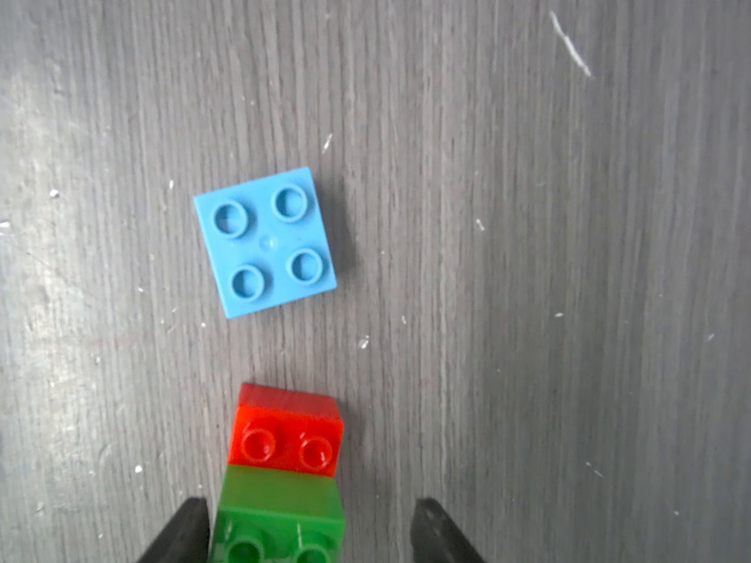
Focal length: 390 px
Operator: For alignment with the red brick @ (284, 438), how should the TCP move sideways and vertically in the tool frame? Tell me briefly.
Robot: Just 0.5 inches left and 0.3 inches up.
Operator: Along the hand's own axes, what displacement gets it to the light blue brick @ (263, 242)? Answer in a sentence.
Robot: Move 0.7 inches left, 2.1 inches up and 1.5 inches forward.
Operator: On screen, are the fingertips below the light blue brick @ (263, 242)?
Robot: Yes.
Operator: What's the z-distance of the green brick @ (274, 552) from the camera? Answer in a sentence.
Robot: That's 3.6 inches.
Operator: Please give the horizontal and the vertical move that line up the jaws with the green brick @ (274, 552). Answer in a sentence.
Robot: Correction is 0.5 inches left and 0.1 inches down.
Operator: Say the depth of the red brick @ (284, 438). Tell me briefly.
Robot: 4.2 inches, roughly.
